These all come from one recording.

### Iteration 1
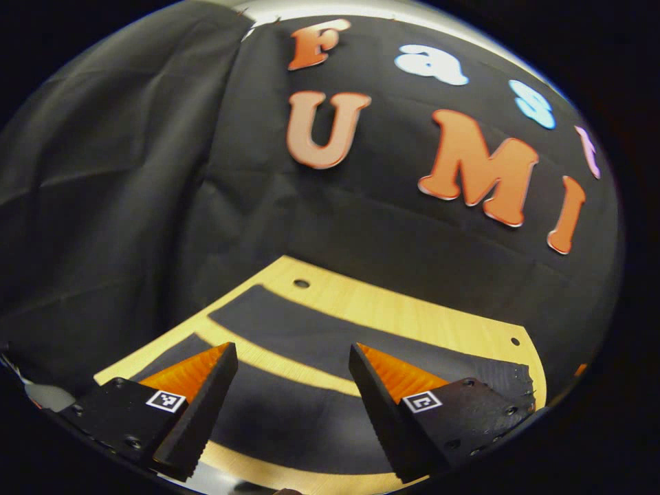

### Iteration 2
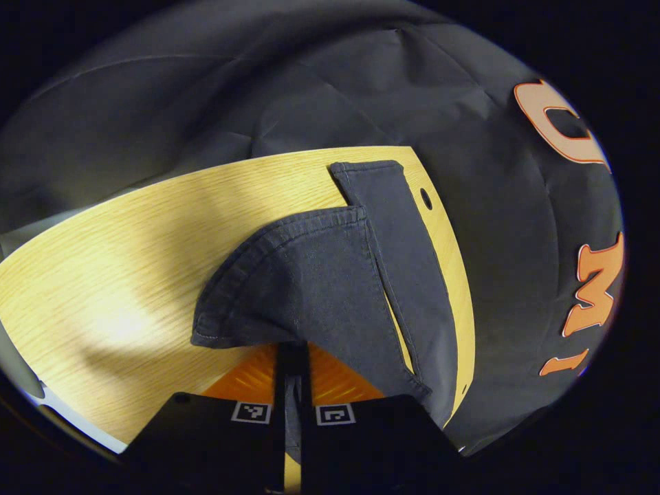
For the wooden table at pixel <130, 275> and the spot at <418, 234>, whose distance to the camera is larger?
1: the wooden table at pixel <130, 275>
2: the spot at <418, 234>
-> 2
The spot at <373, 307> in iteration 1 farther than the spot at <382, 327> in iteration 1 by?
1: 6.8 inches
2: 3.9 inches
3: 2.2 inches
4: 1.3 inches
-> 2
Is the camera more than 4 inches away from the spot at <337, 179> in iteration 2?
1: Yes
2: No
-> 1
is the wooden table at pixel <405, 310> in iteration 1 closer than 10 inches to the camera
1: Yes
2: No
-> 2
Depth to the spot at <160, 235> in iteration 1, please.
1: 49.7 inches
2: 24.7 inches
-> 2
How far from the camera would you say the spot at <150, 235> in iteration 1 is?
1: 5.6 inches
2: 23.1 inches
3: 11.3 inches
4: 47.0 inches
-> 2
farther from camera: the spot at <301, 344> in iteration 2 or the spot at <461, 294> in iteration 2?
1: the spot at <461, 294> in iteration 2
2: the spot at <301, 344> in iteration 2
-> 1
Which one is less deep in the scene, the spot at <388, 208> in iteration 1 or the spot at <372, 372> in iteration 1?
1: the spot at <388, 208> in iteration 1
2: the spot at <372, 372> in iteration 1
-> 2
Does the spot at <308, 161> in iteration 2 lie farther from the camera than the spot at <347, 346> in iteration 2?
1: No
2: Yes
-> 2
